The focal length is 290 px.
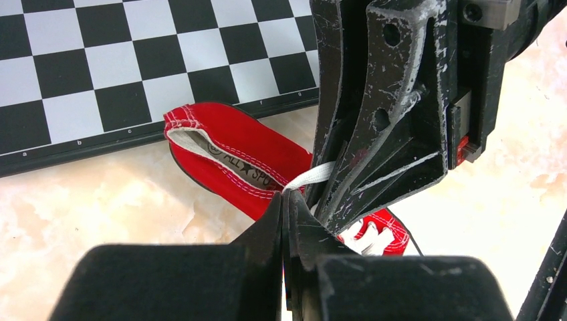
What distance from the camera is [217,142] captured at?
0.181m

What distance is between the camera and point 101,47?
0.752 feet

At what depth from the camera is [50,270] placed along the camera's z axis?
0.214 m

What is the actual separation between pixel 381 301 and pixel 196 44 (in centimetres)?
25.9

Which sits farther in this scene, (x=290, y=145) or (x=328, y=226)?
(x=290, y=145)

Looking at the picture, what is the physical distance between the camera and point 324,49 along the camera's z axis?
5.24 inches

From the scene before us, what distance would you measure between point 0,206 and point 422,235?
35.6 centimetres

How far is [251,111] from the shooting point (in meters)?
0.246

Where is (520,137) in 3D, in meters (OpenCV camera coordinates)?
(0.266, -0.026, 0.327)

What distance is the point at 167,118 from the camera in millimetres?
166

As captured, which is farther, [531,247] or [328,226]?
[531,247]

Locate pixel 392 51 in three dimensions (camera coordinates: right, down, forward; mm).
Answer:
(36, -38, 99)

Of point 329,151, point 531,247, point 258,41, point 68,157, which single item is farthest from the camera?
point 531,247

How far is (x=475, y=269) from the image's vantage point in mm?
33

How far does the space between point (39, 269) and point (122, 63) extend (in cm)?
16.9

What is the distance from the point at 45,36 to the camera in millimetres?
222

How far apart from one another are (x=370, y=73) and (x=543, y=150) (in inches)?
13.51

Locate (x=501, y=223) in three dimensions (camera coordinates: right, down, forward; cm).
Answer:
(22.6, 6.6, 30.2)

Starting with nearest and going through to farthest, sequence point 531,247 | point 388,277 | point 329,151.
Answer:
point 388,277 → point 329,151 → point 531,247

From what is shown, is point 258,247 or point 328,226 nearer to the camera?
point 258,247

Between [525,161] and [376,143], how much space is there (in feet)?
1.010

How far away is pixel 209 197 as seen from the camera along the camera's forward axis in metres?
0.247

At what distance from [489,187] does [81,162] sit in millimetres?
391
